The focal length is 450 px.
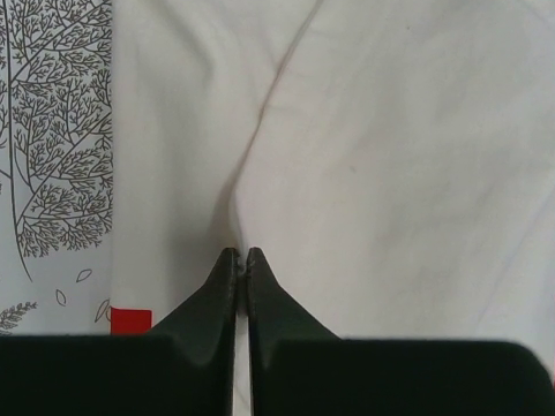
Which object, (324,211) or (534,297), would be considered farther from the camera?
(534,297)

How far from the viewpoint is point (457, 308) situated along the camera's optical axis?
0.190 m

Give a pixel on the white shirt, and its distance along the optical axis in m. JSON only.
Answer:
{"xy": [397, 126], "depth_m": 0.183}

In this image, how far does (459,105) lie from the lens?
0.608 feet

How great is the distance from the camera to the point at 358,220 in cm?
18.3

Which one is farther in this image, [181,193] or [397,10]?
[397,10]

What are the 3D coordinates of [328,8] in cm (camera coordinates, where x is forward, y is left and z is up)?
(17.8, -2.0, 7.9)

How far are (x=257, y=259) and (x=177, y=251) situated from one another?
0.128ft

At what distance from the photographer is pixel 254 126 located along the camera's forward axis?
0.164 meters

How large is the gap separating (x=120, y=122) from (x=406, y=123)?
110 mm

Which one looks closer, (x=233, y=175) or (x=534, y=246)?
(x=233, y=175)

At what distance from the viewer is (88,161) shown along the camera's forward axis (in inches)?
6.62

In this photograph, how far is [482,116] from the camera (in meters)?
0.187

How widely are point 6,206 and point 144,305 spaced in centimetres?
6.5

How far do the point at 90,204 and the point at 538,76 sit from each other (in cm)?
18.8

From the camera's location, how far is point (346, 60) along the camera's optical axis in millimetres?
179

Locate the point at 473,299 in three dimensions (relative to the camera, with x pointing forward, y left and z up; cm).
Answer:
(19.1, -8.0, -3.7)

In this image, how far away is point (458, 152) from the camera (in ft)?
0.610
